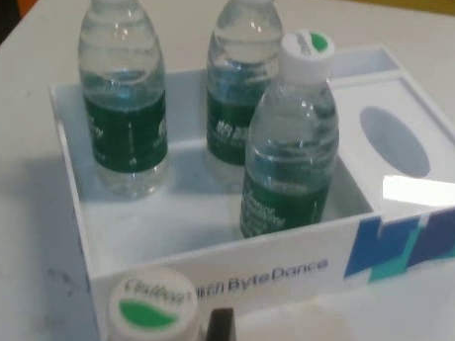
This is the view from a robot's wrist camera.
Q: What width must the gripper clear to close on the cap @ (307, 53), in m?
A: 0.029 metres.
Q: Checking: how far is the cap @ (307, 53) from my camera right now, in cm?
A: 33.5 centimetres.
